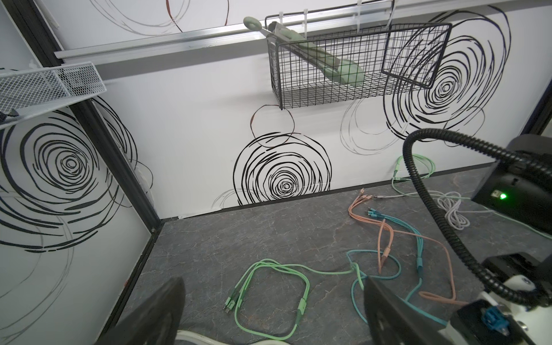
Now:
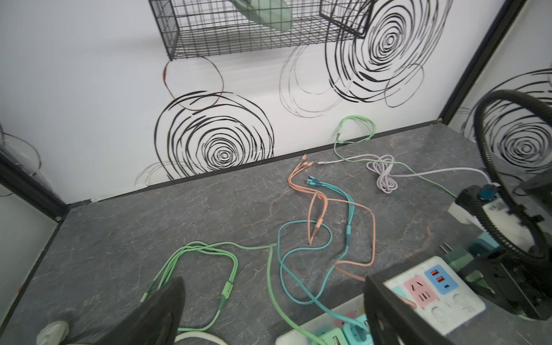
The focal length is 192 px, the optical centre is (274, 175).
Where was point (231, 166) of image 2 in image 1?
[291, 196]
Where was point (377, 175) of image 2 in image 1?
[443, 211]
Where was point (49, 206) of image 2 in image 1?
[150, 219]
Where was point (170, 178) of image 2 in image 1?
[239, 204]
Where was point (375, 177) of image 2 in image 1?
[441, 213]
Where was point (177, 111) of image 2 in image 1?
[255, 148]
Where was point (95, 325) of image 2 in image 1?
[189, 319]
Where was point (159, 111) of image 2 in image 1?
[242, 147]
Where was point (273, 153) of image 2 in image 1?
[330, 187]
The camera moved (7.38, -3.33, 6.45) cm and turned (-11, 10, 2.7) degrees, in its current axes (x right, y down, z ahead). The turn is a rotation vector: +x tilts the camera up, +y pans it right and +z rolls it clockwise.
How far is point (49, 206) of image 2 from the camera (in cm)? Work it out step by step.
Same point in image 1: (150, 219)
Lens distortion: small
Corrected for the turn = (150, 219) rotated by (11, -10, -2.7) degrees = (103, 192)
Disparity in x = 103 − 49 = 54 px
Pixels from centre = 103 − 274 = -171 px
Depth = (focal length × move right − pixels from centre × move ahead) ÷ disparity = (192 × 7.38 − (-171) × 6.45) ÷ 54 = (1416.96 − (-1102.95)) ÷ 54 = 2519.91 ÷ 54 = 46.7 cm
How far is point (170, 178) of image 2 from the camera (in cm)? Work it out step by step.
Same point in image 1: (239, 204)
Lens distortion: small
Corrected for the turn = (239, 204) rotated by (11, -10, -2.7) degrees = (204, 170)
Disparity in x = 204 − 170 = 34 px
Pixels from centre = 204 − 274 = -70 px
Depth = (focal length × move right − pixels from centre × move ahead) ÷ disparity = (192 × 7.38 − (-70) × 6.45) ÷ 34 = (1416.96 − (-451.5)) ÷ 34 = 1868.46 ÷ 34 = 55.0 cm
